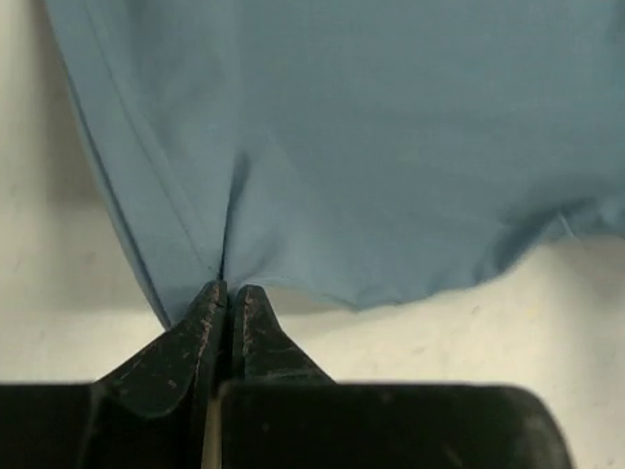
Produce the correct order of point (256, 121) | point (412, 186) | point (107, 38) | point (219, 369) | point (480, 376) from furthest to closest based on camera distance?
1. point (480, 376)
2. point (412, 186)
3. point (256, 121)
4. point (107, 38)
5. point (219, 369)

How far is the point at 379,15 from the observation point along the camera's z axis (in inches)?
14.20

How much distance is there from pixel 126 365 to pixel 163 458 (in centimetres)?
3.8

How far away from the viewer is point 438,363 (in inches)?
14.72

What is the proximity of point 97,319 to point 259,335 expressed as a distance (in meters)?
0.180

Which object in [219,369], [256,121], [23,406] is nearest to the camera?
[23,406]

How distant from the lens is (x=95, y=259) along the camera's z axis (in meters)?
0.255

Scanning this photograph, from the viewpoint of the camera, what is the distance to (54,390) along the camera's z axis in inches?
1.36

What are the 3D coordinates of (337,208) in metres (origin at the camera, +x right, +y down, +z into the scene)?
(0.014, -0.016, 0.332)

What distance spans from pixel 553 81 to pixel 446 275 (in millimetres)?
199

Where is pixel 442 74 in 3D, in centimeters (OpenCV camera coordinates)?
(9.0, -11.2, 38.8)

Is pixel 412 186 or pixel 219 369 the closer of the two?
pixel 219 369

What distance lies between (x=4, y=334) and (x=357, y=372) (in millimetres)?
203

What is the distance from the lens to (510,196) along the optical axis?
0.412 metres

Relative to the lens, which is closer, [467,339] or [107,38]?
[107,38]

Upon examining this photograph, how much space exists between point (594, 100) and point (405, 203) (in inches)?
8.98

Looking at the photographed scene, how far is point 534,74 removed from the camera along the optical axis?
44.2 cm

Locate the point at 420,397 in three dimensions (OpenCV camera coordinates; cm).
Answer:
(0.7, 1.0, 3.5)

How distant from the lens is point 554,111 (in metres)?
0.449

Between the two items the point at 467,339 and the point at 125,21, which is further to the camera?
the point at 467,339

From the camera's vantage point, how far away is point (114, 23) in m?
0.263

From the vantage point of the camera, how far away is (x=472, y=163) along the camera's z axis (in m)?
0.395

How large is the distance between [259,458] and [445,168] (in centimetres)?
36.5
